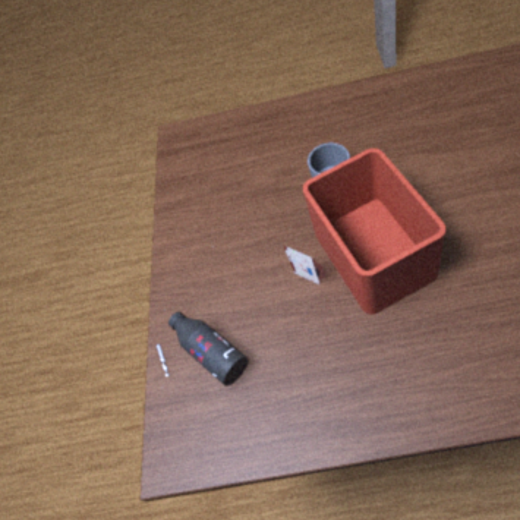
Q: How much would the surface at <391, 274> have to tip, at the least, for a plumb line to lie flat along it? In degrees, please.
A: 0°
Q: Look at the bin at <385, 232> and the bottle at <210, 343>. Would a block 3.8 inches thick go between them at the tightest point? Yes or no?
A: yes
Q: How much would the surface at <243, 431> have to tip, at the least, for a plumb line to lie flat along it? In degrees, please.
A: 90°
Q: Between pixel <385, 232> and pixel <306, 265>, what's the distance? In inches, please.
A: 6.6 inches
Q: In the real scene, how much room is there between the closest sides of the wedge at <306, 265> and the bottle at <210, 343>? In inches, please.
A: 6.6 inches
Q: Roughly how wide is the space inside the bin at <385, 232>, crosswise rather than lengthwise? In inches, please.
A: 5.2 inches
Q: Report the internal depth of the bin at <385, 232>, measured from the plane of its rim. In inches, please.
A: 5.5 inches
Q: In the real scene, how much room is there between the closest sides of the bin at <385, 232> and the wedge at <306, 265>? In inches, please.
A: 0.6 inches
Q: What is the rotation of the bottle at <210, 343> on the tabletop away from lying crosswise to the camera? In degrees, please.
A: 42°
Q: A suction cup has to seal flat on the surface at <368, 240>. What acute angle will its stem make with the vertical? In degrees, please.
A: 0°
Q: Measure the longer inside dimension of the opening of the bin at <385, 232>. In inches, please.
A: 7.3 inches
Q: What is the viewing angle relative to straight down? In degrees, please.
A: 32°
